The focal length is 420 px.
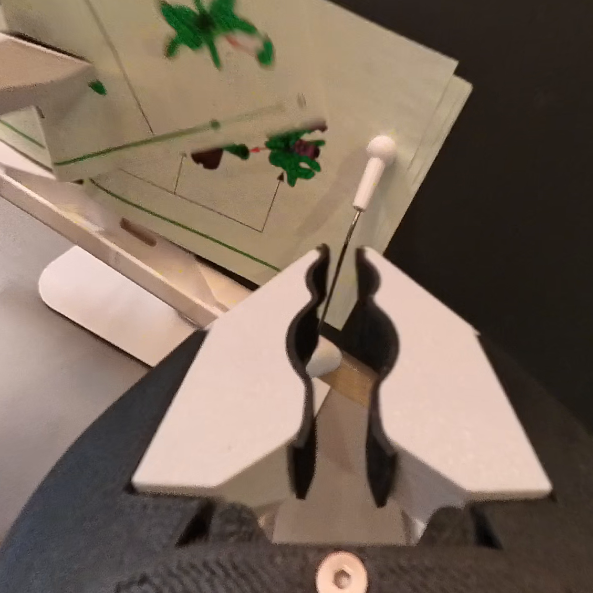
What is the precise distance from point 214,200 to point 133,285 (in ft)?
0.634

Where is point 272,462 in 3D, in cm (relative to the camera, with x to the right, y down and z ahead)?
(-0.3, 2.7, 6.9)

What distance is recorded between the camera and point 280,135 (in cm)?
15.5

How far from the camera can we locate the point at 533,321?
0.152 m

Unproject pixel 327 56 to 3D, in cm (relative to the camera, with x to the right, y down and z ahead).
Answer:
(1.1, -8.1, 14.2)

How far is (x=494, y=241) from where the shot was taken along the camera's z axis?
0.481 feet

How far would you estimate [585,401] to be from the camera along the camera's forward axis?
15.2cm

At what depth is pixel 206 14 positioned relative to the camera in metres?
0.137

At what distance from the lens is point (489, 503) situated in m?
0.060

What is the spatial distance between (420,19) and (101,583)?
157 mm

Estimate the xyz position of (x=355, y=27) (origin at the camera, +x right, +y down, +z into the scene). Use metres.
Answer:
(0.020, -0.088, 0.136)

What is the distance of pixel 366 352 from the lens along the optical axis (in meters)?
0.179

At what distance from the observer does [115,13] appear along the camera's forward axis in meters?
0.141

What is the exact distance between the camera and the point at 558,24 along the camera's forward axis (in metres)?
0.116
